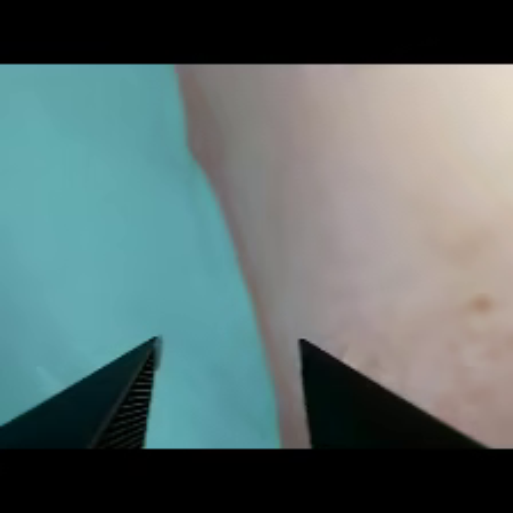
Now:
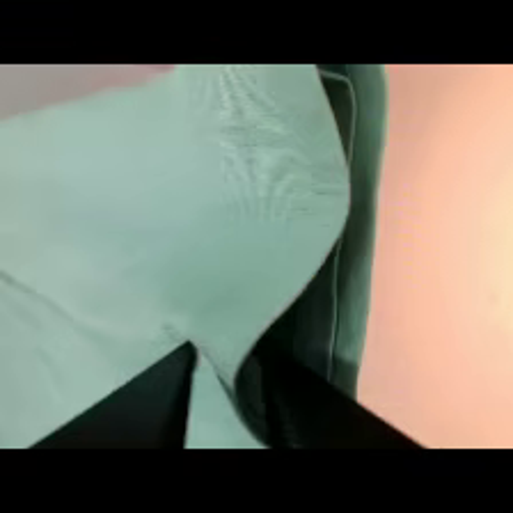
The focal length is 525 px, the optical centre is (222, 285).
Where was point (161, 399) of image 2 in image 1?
on the gripper
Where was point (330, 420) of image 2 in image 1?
on the gripper
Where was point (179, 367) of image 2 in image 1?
on the gripper
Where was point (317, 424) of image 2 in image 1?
on the gripper
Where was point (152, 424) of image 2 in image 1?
on the gripper
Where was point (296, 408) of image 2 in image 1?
on the gripper
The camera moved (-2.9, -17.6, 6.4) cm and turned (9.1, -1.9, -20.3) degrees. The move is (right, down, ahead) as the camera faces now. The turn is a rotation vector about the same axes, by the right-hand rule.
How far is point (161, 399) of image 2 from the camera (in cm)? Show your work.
In image 1: it moves with the camera, so can't triangulate
Depth ≈ 14.5 cm
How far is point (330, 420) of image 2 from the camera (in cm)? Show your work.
In image 1: it moves with the camera, so can't triangulate
Depth ≈ 13.4 cm
